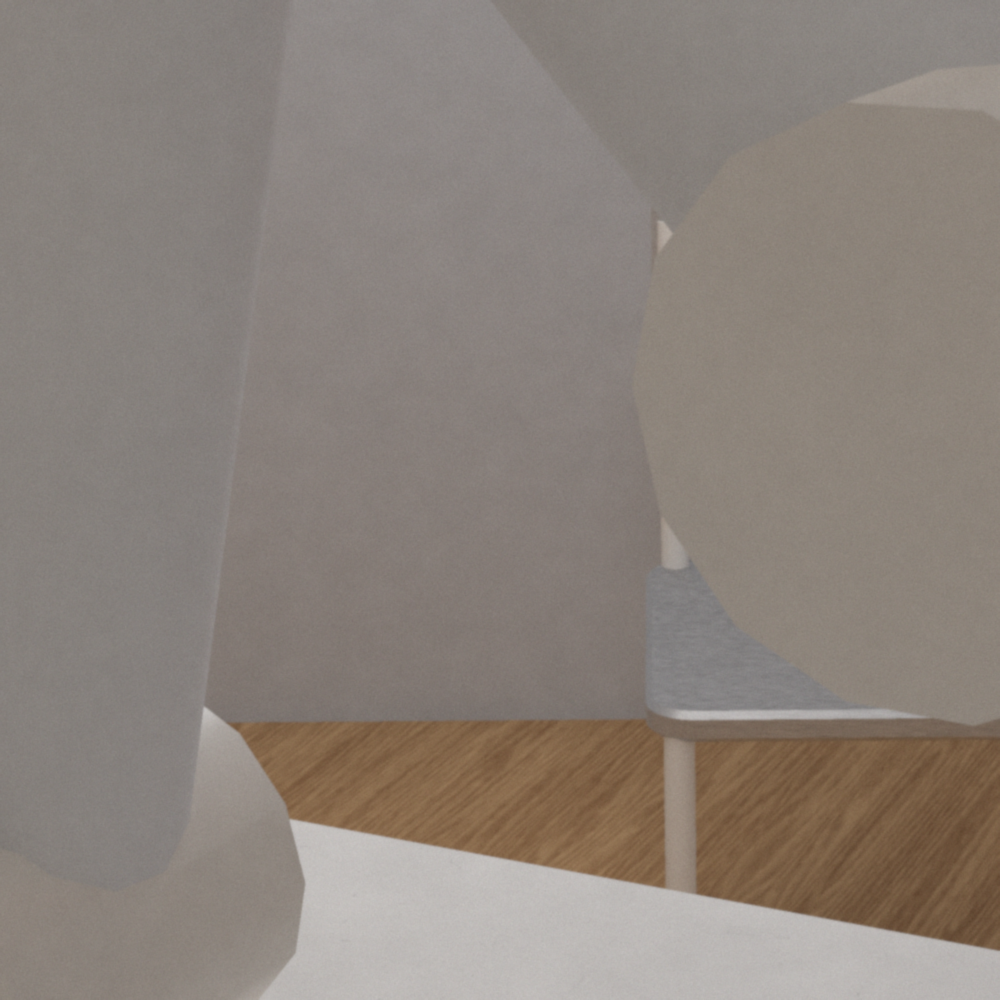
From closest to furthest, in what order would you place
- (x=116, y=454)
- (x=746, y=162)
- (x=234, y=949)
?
1. (x=746, y=162)
2. (x=116, y=454)
3. (x=234, y=949)

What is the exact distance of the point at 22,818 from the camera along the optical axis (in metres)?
0.700

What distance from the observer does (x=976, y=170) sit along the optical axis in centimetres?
43.6

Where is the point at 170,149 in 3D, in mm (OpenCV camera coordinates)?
(-76, -81, 630)

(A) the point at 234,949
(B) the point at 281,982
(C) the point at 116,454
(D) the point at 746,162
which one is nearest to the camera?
(D) the point at 746,162

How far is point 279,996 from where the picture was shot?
104.4 cm

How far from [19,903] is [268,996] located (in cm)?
36.0

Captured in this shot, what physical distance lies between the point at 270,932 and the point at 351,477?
2.766m

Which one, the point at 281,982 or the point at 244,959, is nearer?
the point at 244,959

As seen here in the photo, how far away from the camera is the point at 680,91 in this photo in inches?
19.38

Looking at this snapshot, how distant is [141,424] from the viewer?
0.659m

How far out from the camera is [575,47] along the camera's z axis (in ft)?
1.677

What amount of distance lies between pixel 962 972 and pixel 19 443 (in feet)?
1.722

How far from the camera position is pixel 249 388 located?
11.486 feet

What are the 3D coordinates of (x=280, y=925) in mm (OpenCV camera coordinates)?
(-62, 121, 775)

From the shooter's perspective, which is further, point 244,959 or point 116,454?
point 244,959

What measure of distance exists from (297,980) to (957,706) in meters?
0.630

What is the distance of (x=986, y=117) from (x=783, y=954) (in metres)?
0.676

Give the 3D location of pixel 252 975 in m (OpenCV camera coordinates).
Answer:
(-0.070, 0.134, 0.771)

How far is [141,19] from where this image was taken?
2.010 ft

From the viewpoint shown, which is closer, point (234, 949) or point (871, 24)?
point (871, 24)

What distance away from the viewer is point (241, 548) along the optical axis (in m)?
3.569

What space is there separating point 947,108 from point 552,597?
3137 millimetres
